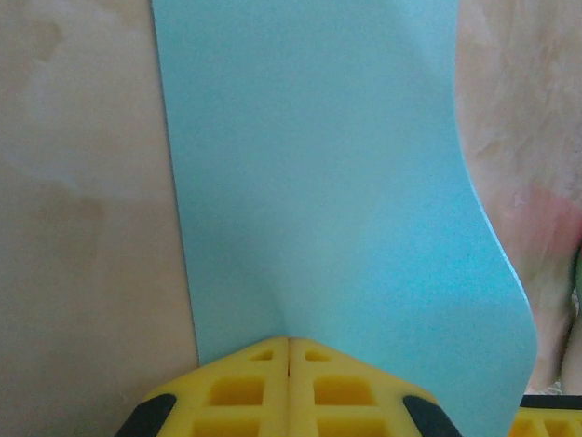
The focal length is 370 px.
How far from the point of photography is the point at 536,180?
0.193 metres

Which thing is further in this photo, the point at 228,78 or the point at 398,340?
the point at 398,340

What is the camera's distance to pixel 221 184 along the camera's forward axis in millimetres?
74

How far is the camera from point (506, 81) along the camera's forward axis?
0.486 feet

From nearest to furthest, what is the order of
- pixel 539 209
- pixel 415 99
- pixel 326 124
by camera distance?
pixel 326 124 → pixel 415 99 → pixel 539 209

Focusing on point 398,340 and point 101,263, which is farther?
point 398,340

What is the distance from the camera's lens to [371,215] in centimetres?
10.6

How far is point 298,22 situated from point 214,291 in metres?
0.060

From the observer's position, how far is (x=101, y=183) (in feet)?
0.196

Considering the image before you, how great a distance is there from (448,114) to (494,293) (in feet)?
0.206

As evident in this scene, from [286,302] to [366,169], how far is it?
42 millimetres

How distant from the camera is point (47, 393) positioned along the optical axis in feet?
0.197

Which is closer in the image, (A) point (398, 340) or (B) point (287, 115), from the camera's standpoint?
(B) point (287, 115)

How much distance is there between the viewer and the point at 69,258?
5.9cm

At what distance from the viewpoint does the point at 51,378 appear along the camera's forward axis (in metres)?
0.060

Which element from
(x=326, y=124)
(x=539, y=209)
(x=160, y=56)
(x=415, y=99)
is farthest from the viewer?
(x=539, y=209)

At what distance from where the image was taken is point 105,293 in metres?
0.063

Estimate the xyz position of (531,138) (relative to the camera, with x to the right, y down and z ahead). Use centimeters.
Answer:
(11.6, -3.9, 17.7)

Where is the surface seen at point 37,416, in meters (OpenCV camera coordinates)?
(-0.043, 0.033, 0.060)

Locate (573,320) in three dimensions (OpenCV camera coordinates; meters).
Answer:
(0.246, 0.089, 0.318)

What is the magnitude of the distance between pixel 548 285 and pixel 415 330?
7.10 inches

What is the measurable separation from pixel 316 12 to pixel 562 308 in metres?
0.313

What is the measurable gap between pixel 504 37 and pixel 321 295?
12.3 centimetres
